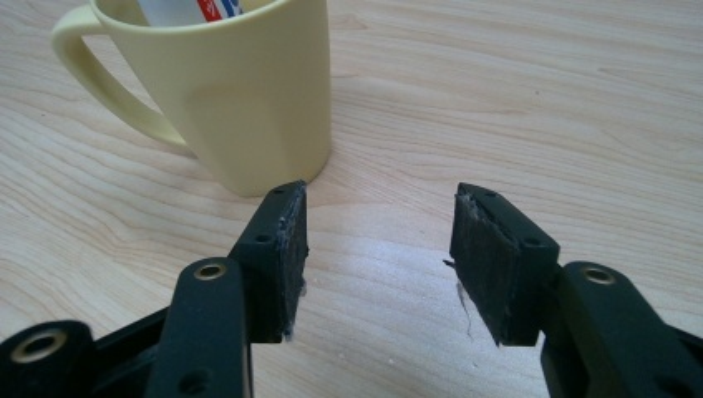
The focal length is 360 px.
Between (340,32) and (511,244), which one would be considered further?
(340,32)

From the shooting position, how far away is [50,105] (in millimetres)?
262

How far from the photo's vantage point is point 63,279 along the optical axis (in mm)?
177

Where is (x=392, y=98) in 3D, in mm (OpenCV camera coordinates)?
(27, -67, 240)

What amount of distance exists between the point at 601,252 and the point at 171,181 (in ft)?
0.747

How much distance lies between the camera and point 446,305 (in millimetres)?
156

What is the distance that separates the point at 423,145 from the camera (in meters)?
0.213

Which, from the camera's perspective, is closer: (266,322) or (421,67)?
(266,322)

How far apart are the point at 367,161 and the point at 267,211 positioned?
0.127m

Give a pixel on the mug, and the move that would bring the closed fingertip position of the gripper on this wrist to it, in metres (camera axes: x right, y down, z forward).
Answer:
[241, 92], offset (-0.050, -0.046, 0.021)

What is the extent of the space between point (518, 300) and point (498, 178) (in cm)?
13.2

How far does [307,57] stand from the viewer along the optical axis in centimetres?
14.0

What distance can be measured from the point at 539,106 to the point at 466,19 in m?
0.114

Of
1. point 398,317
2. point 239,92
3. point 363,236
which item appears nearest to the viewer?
point 239,92

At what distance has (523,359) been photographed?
14.2 centimetres

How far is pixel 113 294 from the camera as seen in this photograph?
0.171 meters

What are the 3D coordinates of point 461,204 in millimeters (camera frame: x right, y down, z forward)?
(31, 2, 102)

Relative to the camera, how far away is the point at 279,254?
0.075m
